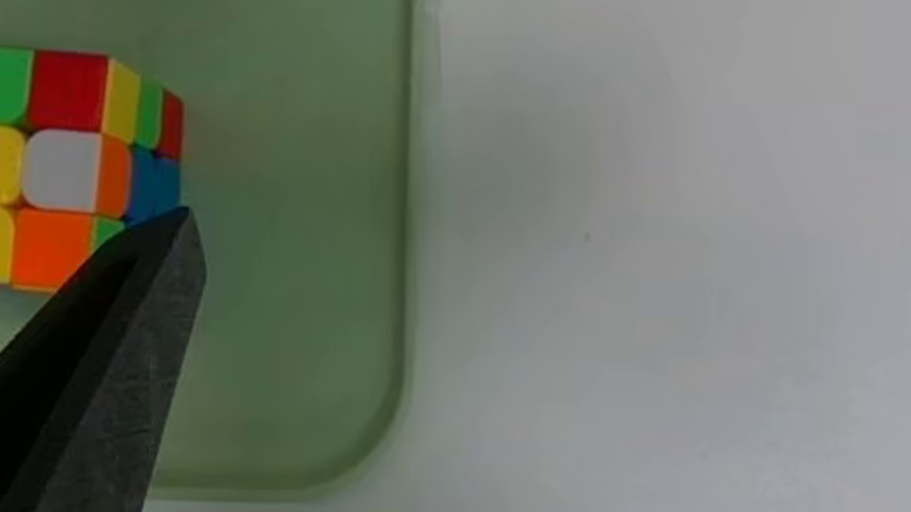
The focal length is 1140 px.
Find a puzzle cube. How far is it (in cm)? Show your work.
Pixel: (23, 165)
Edges: (13, 287), (37, 50)
Span in the image = sqrt((37 - 13)^2 + (287 - 50)^2) = 238 px
Physical span ≈ 5.5 cm
Distance from the camera = focal length * physical span / span in the image = 1140 * 5.5 / 238 = 26.3 cm
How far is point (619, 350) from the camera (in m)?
0.313
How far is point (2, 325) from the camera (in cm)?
31.6
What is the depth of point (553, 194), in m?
0.316
